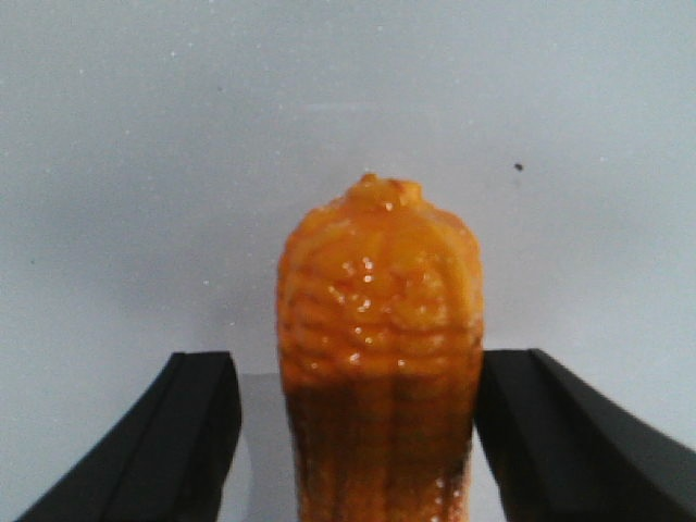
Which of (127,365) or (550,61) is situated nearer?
(550,61)

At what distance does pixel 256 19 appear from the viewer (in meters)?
0.124

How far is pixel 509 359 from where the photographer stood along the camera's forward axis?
10.8 cm

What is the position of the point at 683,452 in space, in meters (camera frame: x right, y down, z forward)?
(0.048, 0.029, 0.076)

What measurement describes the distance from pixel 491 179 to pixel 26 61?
11.4 centimetres

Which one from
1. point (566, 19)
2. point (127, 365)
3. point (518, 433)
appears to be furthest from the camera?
point (127, 365)

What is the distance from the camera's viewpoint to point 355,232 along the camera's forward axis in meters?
0.095

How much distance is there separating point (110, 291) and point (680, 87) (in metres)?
0.146

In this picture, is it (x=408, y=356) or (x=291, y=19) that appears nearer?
(x=408, y=356)

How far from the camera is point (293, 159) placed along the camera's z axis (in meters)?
0.130

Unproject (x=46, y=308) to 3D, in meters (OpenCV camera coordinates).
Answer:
(-0.078, 0.016, 0.141)

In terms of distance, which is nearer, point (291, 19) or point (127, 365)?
point (291, 19)

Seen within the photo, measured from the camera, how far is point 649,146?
0.125 m

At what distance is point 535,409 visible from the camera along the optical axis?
94 millimetres

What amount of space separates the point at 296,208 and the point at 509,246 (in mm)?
53

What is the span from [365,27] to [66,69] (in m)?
0.072

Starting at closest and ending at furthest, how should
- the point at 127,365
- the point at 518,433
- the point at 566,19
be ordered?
the point at 518,433
the point at 566,19
the point at 127,365

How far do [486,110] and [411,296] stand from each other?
5.7cm

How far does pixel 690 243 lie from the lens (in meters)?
0.129

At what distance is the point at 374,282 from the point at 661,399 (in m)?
0.094

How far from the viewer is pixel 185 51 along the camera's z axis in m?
0.126

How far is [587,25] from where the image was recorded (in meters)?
0.120

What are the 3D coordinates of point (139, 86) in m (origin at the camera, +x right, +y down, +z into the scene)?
(-0.049, -0.039, 0.128)
